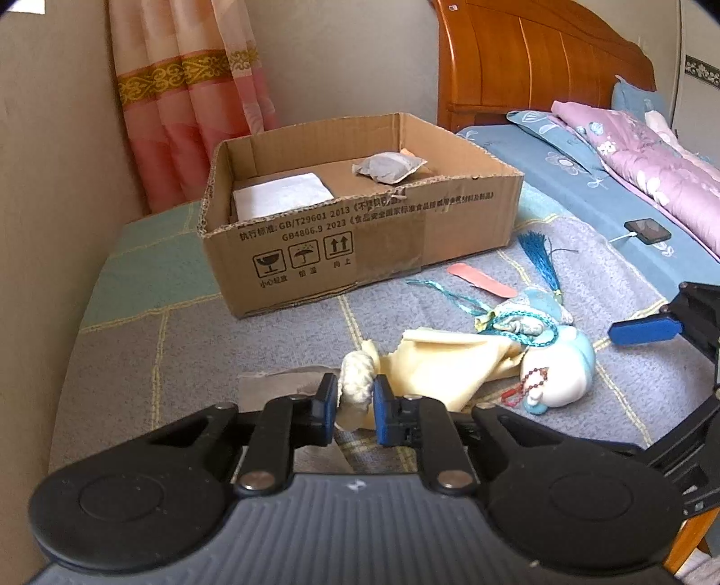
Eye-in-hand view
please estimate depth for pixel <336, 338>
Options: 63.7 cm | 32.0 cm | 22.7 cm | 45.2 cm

22.7 cm

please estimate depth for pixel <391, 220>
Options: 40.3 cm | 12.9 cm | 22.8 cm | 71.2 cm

22.8 cm

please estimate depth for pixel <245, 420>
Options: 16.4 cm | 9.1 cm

9.1 cm

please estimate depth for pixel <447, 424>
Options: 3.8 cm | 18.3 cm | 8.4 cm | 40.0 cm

8.4 cm

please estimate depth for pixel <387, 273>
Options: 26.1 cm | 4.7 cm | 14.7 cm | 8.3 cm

26.1 cm

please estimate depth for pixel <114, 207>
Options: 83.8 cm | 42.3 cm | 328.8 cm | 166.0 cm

42.3 cm

